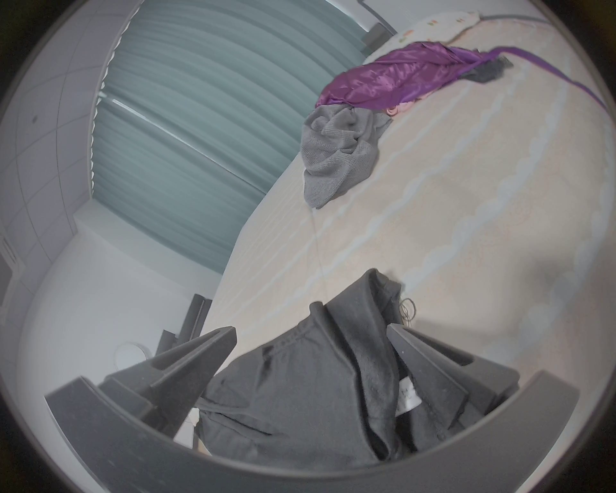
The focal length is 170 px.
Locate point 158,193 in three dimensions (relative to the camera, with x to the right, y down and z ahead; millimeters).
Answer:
(-1731, -620, 1473)

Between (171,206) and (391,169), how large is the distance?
225.8 cm

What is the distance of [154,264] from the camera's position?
1.837m

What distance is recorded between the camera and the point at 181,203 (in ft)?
5.218

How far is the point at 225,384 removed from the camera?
10.21 inches

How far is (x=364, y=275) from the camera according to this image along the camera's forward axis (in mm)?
136

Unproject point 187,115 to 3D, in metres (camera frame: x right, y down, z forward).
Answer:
(-1.042, -1.144, 1.010)

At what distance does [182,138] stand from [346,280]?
1859 millimetres

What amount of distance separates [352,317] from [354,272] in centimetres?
4.9

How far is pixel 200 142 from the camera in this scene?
1191mm

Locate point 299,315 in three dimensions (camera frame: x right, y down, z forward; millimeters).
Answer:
(-9, 88, 204)

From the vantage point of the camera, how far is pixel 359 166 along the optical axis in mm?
222

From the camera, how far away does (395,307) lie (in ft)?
0.373

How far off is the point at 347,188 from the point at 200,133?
5.333 ft

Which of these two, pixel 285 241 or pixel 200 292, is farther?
pixel 200 292

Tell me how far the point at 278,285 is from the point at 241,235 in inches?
39.28

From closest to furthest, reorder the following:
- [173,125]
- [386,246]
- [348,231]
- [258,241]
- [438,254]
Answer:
[438,254] < [386,246] < [348,231] < [258,241] < [173,125]

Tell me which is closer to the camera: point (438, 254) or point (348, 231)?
point (438, 254)

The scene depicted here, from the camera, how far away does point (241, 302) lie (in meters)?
0.417

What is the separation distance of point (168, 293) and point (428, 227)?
2747 millimetres

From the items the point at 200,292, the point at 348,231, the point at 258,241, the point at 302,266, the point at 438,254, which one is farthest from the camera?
the point at 200,292

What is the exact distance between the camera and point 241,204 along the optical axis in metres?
1.645

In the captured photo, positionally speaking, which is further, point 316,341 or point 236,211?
point 236,211
